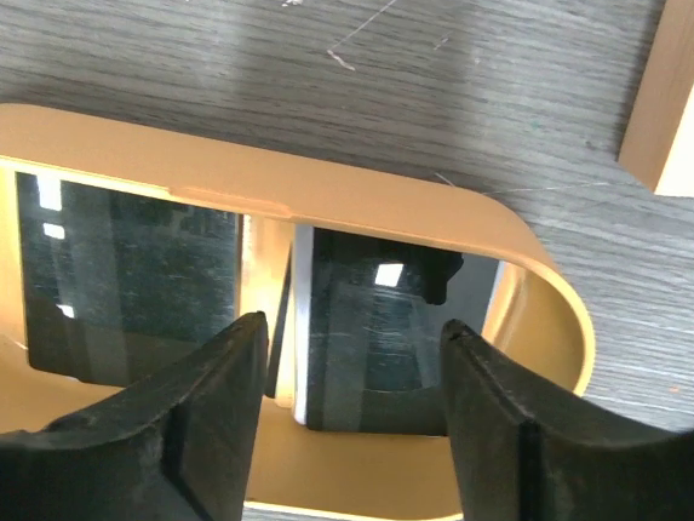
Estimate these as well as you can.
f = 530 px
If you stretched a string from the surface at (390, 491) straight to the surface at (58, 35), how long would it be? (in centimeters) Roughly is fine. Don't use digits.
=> sixteen centimetres
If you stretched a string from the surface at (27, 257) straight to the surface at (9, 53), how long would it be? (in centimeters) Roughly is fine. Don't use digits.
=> six centimetres
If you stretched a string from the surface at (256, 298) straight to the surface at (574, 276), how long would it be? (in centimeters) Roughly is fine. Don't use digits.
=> ten centimetres
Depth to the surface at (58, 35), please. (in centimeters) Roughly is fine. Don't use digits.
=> thirteen centimetres
